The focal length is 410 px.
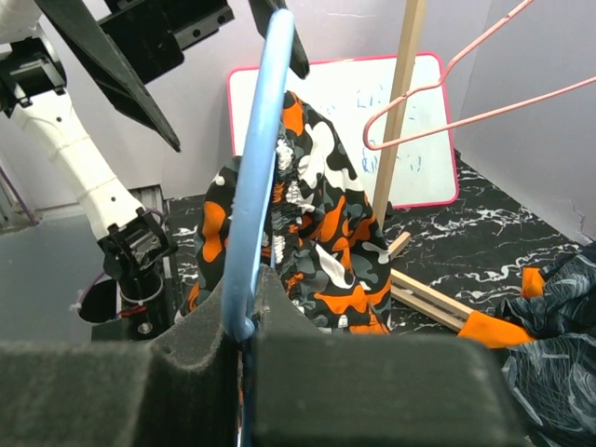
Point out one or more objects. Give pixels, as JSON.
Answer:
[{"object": "blue wire", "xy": [257, 177]}]

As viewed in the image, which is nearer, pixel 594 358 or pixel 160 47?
pixel 160 47

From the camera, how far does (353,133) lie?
2.550 ft

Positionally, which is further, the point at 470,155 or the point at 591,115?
the point at 470,155

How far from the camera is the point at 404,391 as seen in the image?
1.24 inches

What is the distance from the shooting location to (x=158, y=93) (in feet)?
2.51

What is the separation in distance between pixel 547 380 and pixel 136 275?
52.0cm

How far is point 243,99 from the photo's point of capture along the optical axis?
76.4 centimetres

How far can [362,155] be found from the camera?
2.540ft

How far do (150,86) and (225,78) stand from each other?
0.475 ft

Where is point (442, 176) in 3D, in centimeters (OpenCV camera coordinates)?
(27.2, -8.9, 78.2)

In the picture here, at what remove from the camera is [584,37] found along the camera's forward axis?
28.20 inches

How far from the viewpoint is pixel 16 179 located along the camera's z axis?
2.447 ft

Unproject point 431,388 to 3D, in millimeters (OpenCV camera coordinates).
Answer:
(10, 13, 32)

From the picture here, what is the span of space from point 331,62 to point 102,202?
0.51 meters

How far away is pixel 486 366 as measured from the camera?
0.109 feet

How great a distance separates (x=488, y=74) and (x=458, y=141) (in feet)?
0.57
